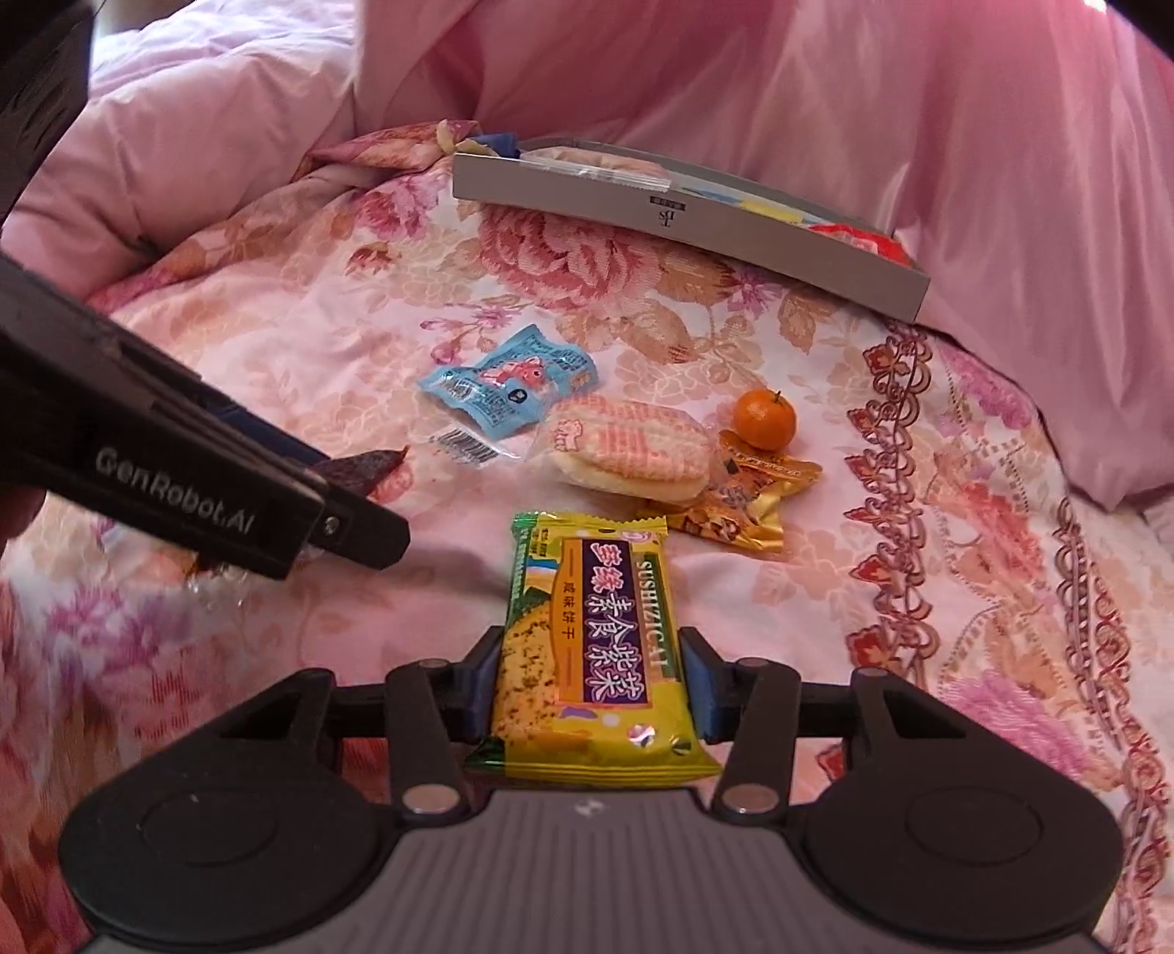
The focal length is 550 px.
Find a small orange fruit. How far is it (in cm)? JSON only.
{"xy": [764, 415], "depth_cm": 27.2}
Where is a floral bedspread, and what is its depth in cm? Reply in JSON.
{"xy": [943, 558], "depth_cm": 24.2}
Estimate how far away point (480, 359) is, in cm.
29.4
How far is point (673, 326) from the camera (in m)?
0.341
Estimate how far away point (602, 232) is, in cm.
34.5
